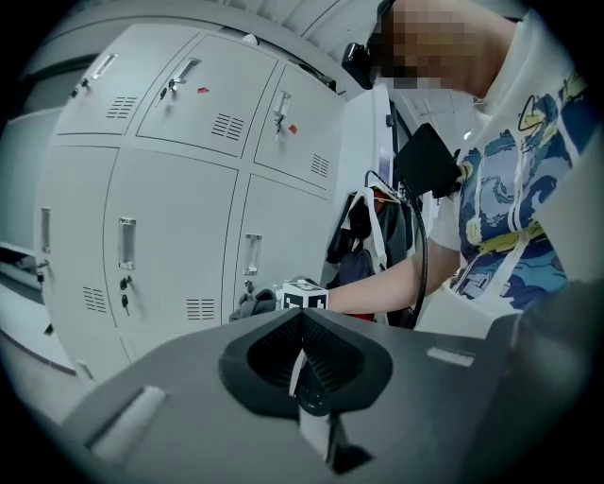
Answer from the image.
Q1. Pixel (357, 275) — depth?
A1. ~77.9 centimeters.

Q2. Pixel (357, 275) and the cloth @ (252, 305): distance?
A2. ~64.2 centimeters.

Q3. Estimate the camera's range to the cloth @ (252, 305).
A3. ~30.7 centimeters.

